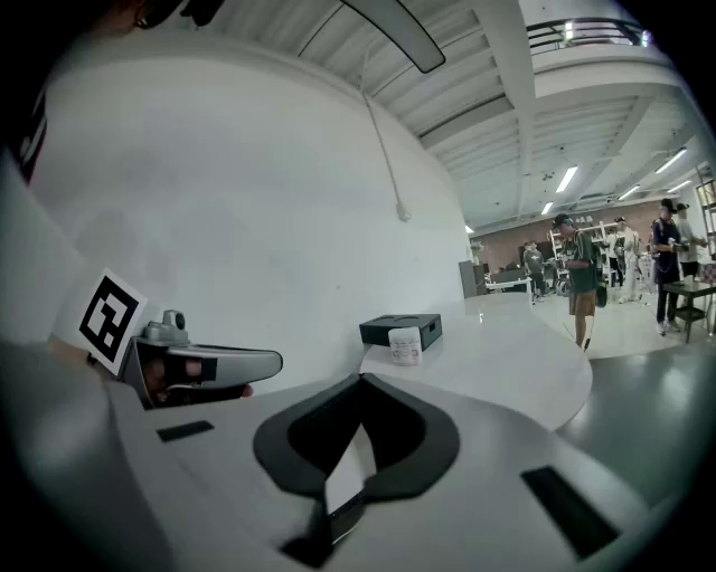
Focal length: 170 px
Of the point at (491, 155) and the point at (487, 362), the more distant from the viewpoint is the point at (491, 155).
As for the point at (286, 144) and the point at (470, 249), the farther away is the point at (470, 249).
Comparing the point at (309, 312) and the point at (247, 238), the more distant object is the point at (309, 312).
